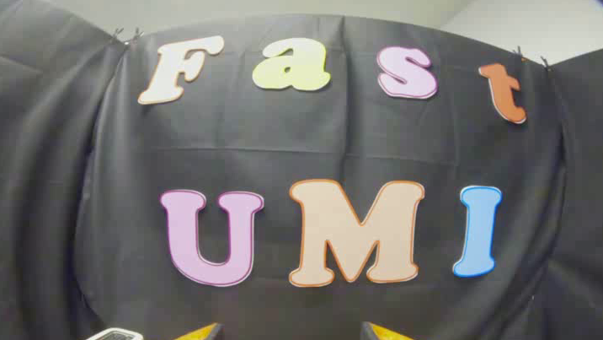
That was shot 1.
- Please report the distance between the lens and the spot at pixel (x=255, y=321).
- 60.1 centimetres
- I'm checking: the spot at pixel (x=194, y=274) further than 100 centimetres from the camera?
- No
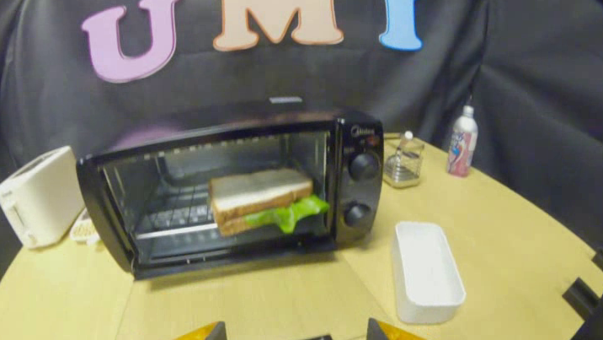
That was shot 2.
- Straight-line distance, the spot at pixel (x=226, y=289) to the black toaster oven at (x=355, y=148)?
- 23.3 centimetres
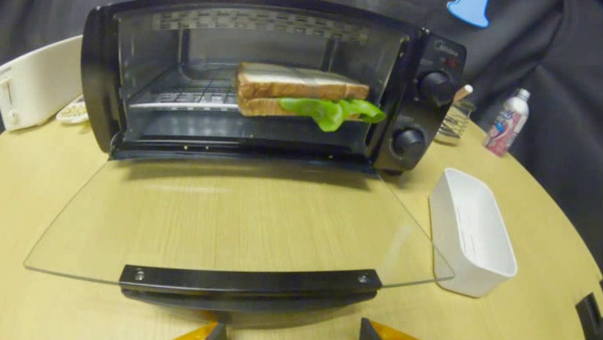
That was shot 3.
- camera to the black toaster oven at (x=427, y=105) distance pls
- 23.0 centimetres
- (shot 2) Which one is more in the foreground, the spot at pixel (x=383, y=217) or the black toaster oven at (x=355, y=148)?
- The black toaster oven at (x=355, y=148)
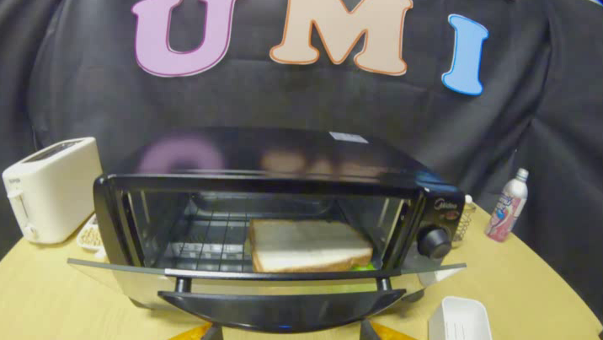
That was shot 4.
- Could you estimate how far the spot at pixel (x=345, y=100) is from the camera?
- 65.3 centimetres
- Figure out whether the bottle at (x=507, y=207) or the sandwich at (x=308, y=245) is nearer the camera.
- The sandwich
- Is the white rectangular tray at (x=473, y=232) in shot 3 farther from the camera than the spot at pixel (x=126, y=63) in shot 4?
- No
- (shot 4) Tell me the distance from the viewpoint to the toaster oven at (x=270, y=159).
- 22.9 centimetres
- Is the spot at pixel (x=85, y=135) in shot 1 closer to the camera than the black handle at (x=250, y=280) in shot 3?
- No
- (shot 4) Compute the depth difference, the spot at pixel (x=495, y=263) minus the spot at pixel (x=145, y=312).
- 15.2 centimetres
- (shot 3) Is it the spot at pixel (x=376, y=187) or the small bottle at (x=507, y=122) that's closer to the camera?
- The spot at pixel (x=376, y=187)
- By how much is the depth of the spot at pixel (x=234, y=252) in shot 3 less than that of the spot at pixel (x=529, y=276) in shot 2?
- 6.8 centimetres
